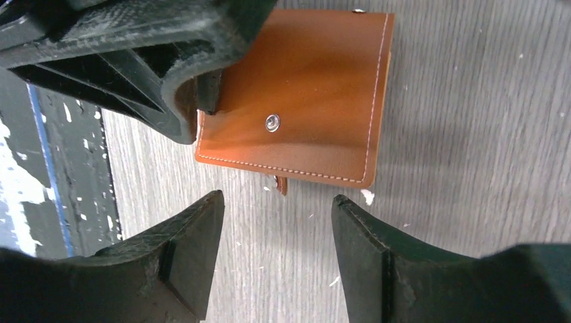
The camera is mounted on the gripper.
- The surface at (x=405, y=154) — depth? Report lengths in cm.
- 16 cm
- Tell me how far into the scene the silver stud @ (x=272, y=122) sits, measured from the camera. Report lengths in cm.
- 15 cm
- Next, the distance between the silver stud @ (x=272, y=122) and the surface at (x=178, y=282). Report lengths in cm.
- 9 cm
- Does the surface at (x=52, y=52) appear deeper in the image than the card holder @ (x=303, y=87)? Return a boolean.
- false
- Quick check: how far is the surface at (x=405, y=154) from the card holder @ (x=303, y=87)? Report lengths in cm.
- 7 cm
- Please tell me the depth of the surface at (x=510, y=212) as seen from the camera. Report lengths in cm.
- 15 cm
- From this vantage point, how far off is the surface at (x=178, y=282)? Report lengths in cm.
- 8 cm
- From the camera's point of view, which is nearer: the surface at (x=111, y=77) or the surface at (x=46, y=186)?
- the surface at (x=111, y=77)
